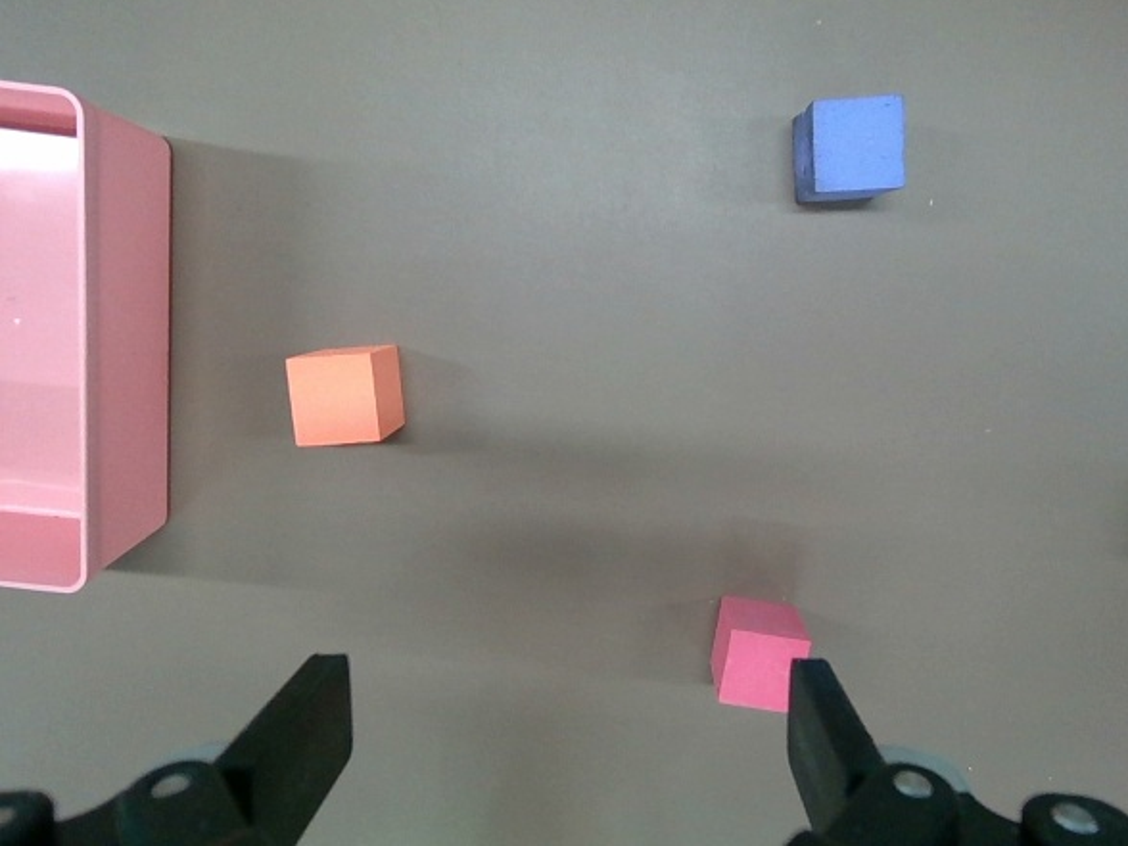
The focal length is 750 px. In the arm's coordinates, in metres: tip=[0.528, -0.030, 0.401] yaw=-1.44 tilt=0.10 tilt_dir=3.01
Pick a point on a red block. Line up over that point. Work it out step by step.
Red block: at (760, 635)
Where the gripper would land: (619, 379)
Gap right in the image ≈ 0.100 m
Gap up in the image ≈ -0.180 m
Image right, in the arm's axes = (cos(yaw), sin(yaw)) = (cos(-1.44), sin(-1.44)) = (0.130, -0.991)
Image up, in the arm's axes = (-sin(yaw), cos(yaw)) = (0.991, 0.130)
Move = gap right · image right + gap up · image up = 0.100 · (0.130, -0.991) + (-0.180) · (0.991, 0.130) = (-0.165, -0.123) m
New position = tip + move = (0.528, -0.030) + (-0.165, -0.123) = (0.363, -0.153) m
Distance to move = √((-0.165)² + (-0.123)²) = 0.206 m
Lined up already (within 0.02 m)? 0.206 ≥ 0.02, so no
